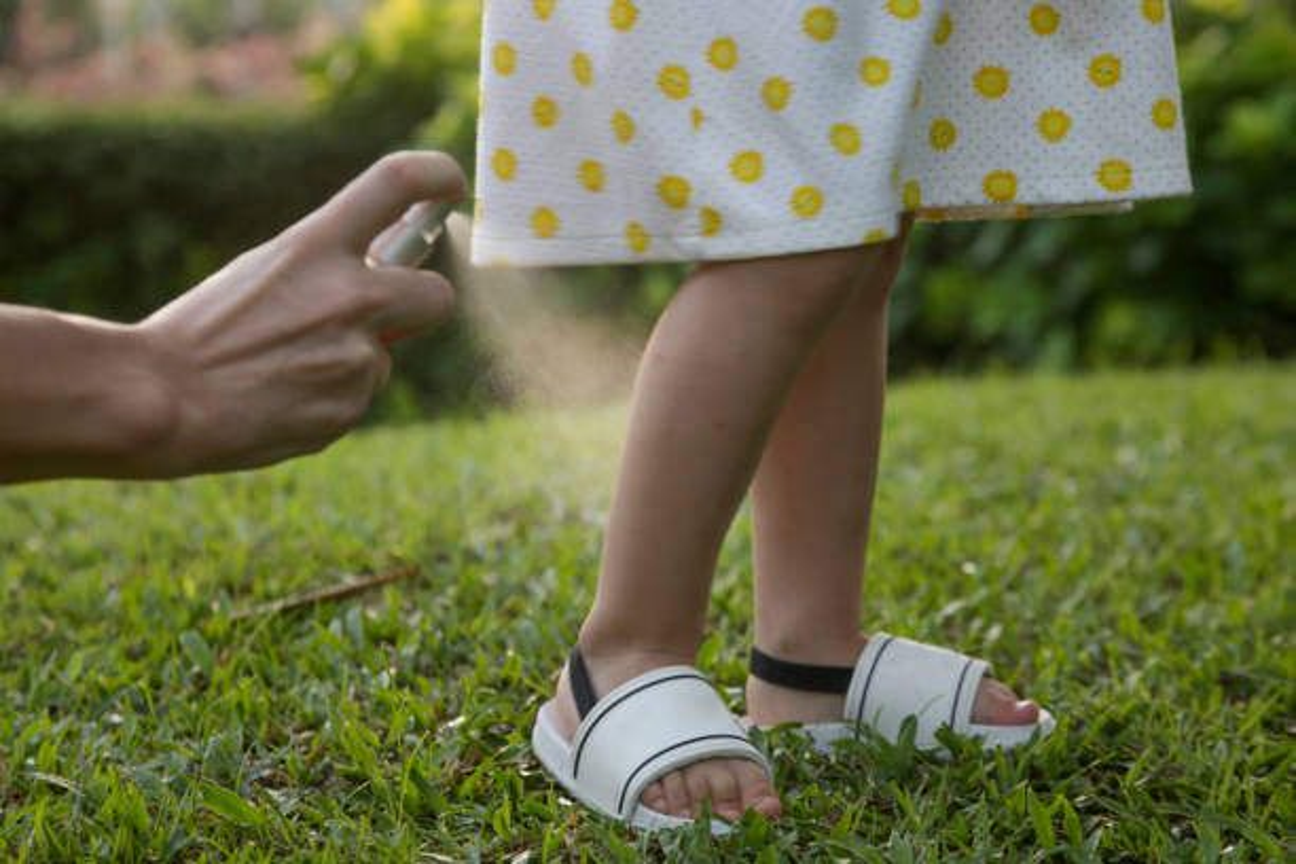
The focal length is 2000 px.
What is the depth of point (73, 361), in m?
0.734
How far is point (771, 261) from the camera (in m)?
0.870
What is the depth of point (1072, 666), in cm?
111.3
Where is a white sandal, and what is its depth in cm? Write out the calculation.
Location: (901, 693)
Edges: (750, 670), (1055, 723)
Size in the image = √((1055 − 750)² + (723 − 670)²) = 310 px
Physical size ≈ 15.5 cm
Depth = focal length × physical size ÷ size in the image = 2000 × 15.5 ÷ 310 = 100.0 cm
